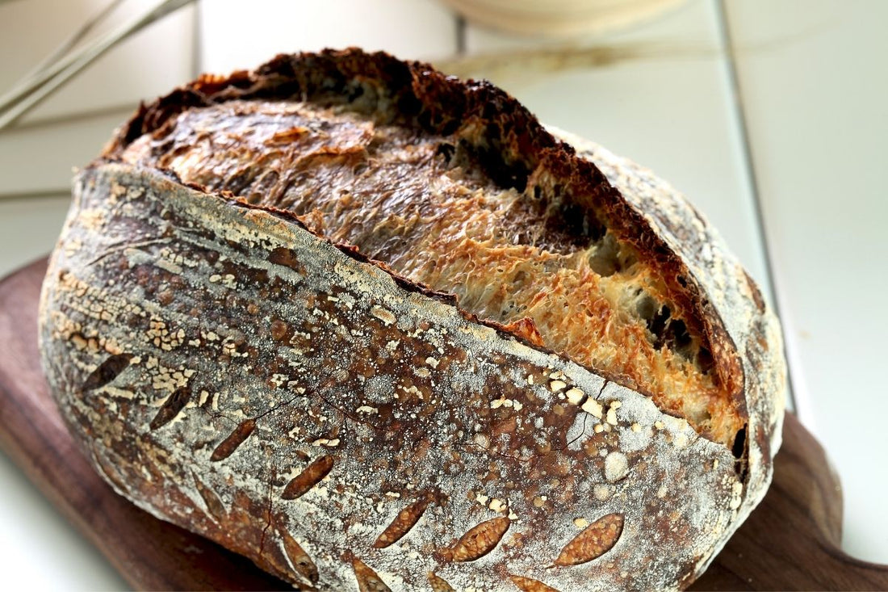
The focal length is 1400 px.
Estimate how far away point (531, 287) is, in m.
0.405
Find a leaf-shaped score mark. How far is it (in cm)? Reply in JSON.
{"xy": [592, 540], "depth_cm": 39.9}
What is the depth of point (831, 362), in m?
0.541
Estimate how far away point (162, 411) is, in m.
0.421
